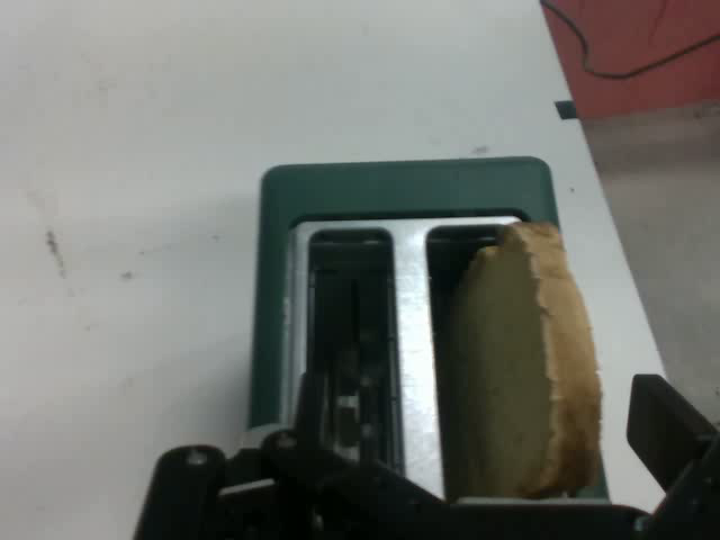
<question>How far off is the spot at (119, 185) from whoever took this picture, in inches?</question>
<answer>About 19.7 in.</answer>
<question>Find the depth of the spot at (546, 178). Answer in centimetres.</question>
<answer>About 27.6 cm.</answer>
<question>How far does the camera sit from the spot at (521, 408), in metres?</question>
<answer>About 0.220 m.</answer>
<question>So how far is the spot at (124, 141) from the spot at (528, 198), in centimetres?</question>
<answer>About 35.8 cm.</answer>
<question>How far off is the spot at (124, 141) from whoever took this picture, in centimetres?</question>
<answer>About 52.1 cm.</answer>
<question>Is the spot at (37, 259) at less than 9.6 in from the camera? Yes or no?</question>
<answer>No.</answer>
